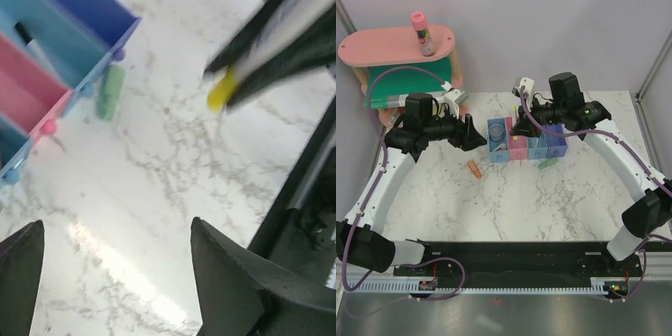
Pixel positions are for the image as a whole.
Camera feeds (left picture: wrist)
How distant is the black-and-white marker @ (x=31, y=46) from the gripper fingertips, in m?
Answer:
0.381
